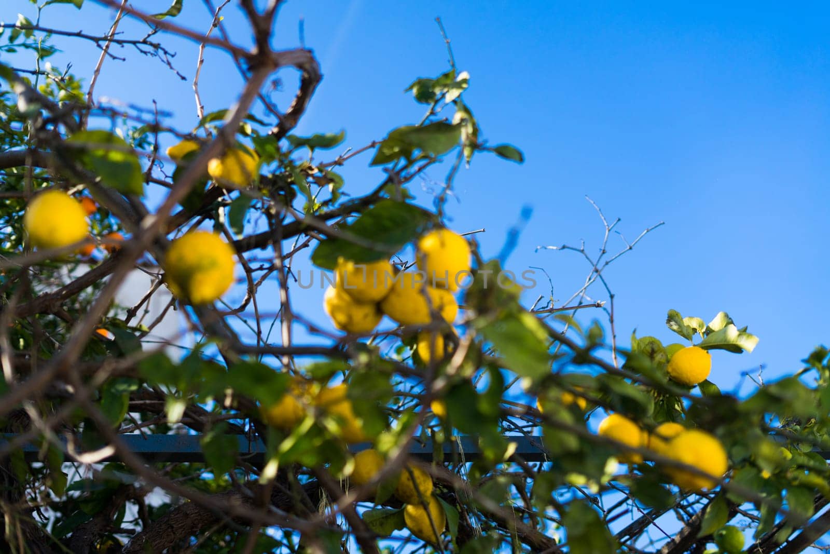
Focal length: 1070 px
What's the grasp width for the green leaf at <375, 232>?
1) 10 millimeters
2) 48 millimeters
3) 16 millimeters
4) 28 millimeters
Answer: 2
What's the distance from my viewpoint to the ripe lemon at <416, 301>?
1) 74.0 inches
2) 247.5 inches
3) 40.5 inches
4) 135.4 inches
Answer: 3
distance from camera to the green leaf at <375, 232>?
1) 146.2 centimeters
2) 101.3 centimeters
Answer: 2
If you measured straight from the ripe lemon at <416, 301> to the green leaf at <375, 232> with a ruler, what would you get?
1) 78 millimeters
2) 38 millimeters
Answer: 1
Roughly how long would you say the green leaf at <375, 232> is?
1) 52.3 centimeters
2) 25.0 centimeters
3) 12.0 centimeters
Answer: 3
